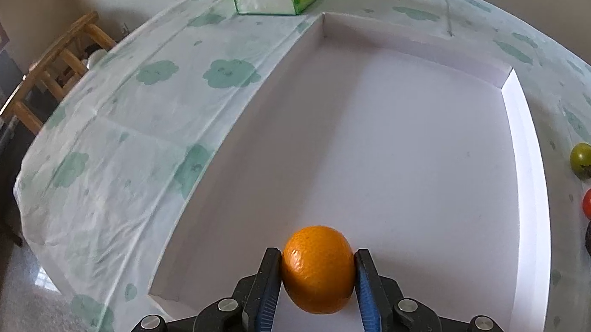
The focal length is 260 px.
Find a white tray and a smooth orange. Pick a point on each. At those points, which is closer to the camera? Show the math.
White tray: at (393, 137), depth ≈ 17.8 cm
Smooth orange: at (318, 261), depth ≈ 9.9 cm
Comparison: 9.9 < 17.8
Answer: smooth orange
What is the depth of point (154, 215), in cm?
15.7
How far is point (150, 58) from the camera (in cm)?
25.7
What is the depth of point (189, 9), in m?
0.327
